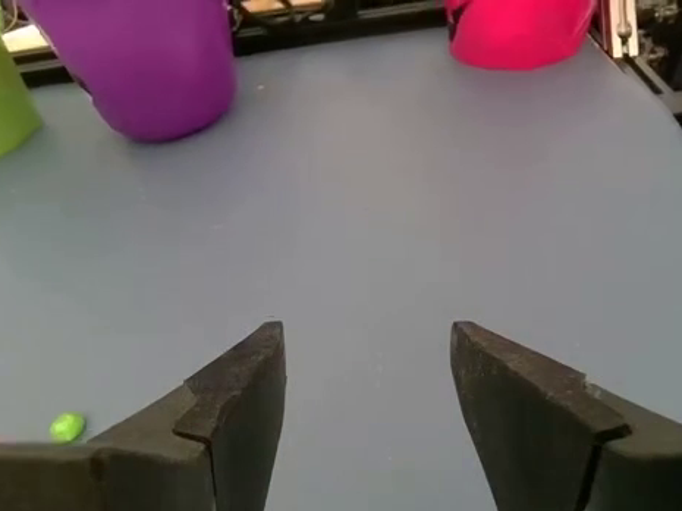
How much should the end effector move right or left, up or down, and forward or back to get to the small candy located at [68, 425] in inches?
Left: 5.0 inches, down: 3.3 inches, forward: 3.2 inches.

